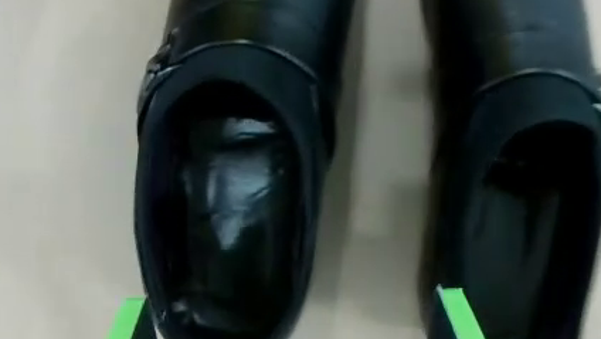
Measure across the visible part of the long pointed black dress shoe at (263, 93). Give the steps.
Real size ≈ 7.0 cm
Edge pixels: (147, 76), (335, 104)
Size in pixels = √((335 - 147)² + (104 - 76)²) = 190 px
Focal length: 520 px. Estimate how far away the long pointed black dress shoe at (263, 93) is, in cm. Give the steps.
Depth = focal length × real size / size in pixels = 520 × 7.0 / 190 = 19.2 cm
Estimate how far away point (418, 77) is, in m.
0.26
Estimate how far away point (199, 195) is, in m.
0.20
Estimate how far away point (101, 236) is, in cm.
27.2
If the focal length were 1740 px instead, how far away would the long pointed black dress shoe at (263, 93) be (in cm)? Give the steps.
Depth = focal length × real size / size in pixels = 1740 × 7.0 / 190 = 64.1 cm
